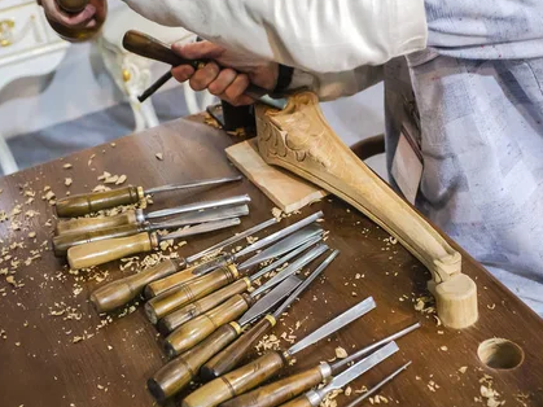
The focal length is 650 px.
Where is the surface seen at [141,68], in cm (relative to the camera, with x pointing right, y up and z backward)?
(-50, 52, -250)

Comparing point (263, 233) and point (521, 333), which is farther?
point (263, 233)

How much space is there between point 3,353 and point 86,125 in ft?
7.20

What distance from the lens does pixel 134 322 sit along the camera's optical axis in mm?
830

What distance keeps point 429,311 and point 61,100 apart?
242cm

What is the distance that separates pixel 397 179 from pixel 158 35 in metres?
1.45

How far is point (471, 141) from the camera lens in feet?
3.01

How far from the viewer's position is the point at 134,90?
2.52m

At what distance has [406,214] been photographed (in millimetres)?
896

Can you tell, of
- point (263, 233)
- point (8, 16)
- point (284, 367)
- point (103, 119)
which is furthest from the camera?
point (103, 119)

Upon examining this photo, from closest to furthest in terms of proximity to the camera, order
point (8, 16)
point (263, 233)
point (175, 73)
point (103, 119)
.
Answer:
point (263, 233), point (175, 73), point (8, 16), point (103, 119)

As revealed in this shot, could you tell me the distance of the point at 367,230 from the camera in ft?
3.08

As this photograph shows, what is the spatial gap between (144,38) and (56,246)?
0.38m

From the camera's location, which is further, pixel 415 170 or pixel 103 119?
pixel 103 119

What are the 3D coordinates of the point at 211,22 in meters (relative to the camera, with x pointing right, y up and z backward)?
(-0.07, 0.22, -0.80)

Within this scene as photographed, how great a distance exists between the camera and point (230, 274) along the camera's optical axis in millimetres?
862

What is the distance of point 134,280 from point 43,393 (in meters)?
0.18

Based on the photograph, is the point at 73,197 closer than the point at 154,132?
Yes

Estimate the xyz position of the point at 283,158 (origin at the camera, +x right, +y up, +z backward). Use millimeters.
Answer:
(18, 70, -1029)

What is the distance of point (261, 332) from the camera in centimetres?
78

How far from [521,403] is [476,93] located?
0.42 meters

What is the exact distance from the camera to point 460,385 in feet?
2.31

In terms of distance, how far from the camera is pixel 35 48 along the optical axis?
2.30 m
